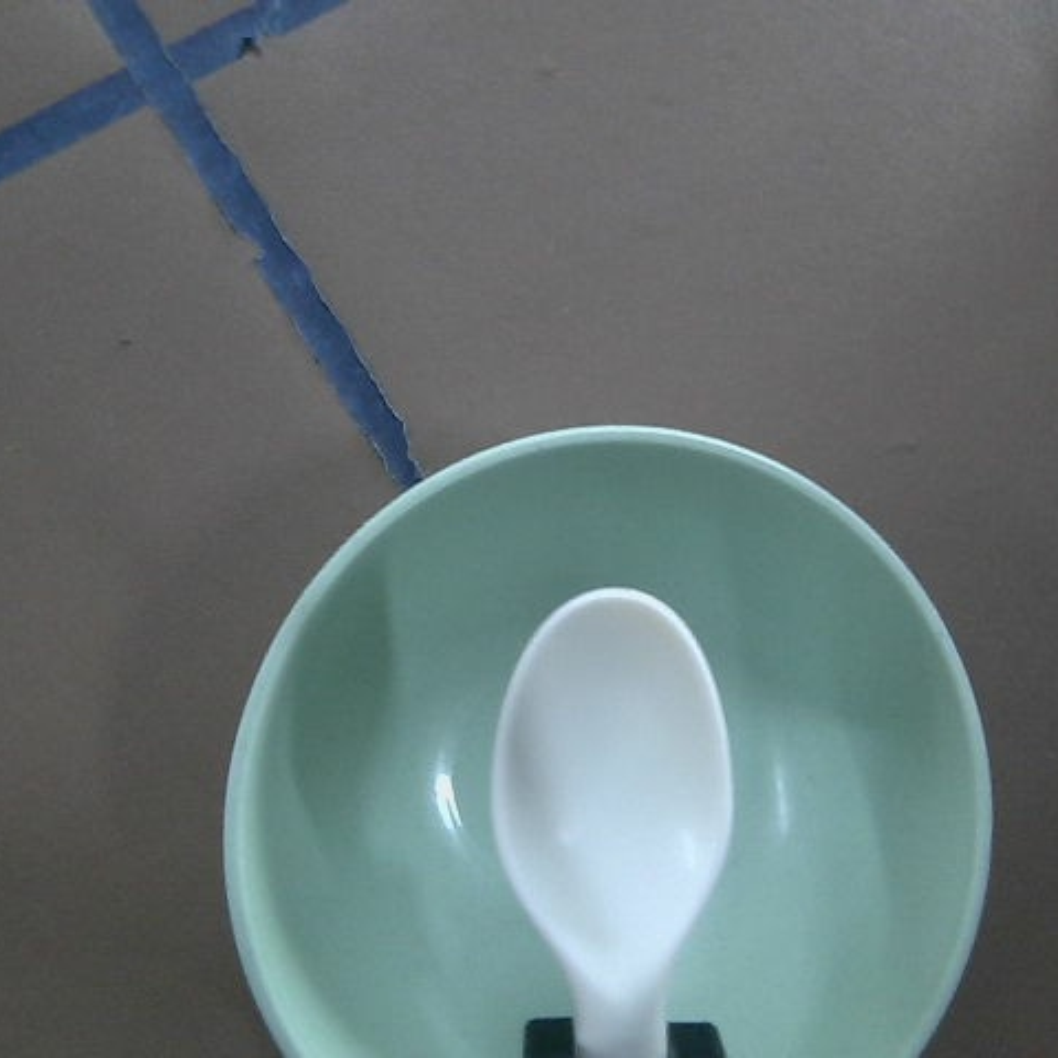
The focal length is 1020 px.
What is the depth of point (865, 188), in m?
0.258
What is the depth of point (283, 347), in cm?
23.2
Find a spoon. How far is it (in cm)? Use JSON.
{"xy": [611, 770], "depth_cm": 15.0}
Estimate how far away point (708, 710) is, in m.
0.158
